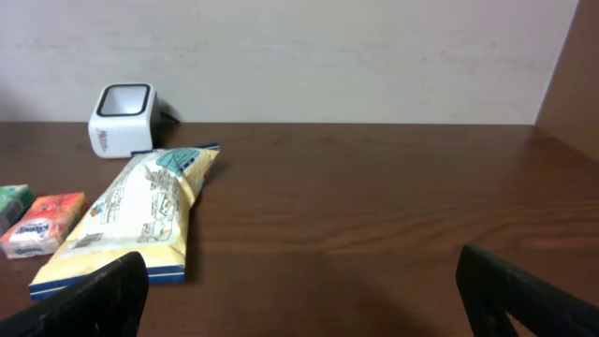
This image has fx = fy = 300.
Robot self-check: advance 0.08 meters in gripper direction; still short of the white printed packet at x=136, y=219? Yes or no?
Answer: yes
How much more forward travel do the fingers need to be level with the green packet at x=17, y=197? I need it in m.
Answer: 0.225 meters
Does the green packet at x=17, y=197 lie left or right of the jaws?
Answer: left
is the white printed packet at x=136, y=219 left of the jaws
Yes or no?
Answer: yes
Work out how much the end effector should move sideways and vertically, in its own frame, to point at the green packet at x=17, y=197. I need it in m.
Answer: 0.322 meters to the left, then 0.104 meters down
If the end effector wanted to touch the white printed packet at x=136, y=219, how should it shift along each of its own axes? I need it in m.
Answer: 0.162 meters to the left, then 0.102 meters down, then 0.181 meters forward
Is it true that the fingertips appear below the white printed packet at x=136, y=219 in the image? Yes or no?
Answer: yes
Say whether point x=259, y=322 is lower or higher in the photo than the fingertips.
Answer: lower
